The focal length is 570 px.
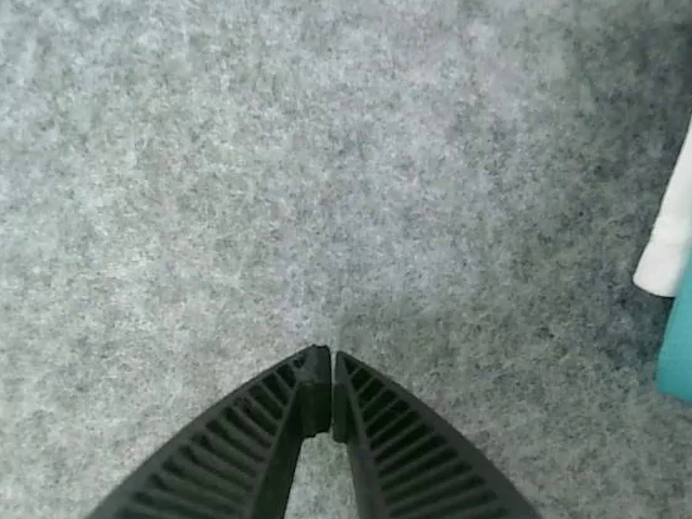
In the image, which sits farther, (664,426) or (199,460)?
(664,426)

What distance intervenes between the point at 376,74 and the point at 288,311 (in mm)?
63

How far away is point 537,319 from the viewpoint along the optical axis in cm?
13.4

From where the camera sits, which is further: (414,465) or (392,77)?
(392,77)

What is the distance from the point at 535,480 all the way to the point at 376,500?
61mm

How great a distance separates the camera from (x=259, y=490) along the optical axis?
0.287 feet

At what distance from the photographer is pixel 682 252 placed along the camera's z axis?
0.384 ft

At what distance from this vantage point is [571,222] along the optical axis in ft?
0.446

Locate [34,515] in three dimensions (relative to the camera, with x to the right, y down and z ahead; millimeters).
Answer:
(-74, 61, 138)

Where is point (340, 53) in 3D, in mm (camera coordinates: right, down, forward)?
(-1, -52, 145)

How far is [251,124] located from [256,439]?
0.079 meters

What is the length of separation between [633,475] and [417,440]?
6.2 cm

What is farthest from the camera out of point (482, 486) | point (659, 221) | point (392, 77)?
point (392, 77)

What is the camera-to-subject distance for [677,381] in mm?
116

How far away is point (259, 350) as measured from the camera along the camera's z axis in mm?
138

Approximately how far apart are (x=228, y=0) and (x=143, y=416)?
0.106 m

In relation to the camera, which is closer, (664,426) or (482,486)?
(482,486)

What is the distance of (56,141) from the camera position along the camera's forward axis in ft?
0.484

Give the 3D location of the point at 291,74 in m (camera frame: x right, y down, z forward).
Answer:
(-0.014, -0.047, 0.145)

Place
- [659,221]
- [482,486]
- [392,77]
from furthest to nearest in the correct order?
[392,77], [659,221], [482,486]

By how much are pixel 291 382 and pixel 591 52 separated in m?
0.108

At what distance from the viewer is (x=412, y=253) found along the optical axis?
0.138m

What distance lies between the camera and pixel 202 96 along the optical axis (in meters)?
0.146
